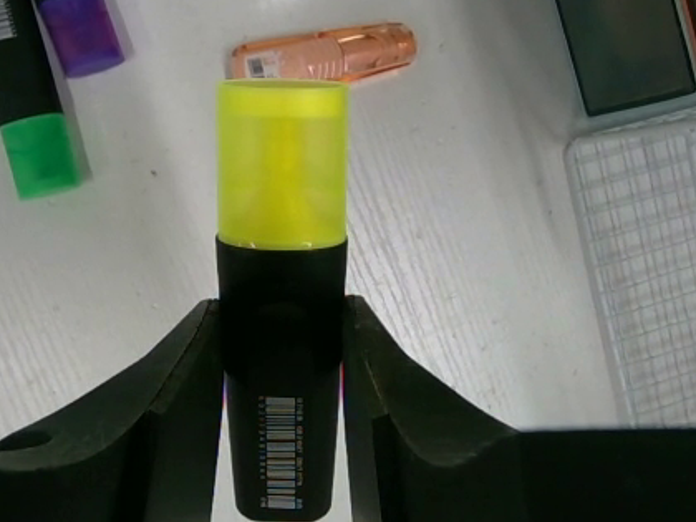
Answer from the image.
gripper opening for the yellow highlighter: 2.5 centimeters
depth reading for the yellow highlighter: 12.2 centimeters
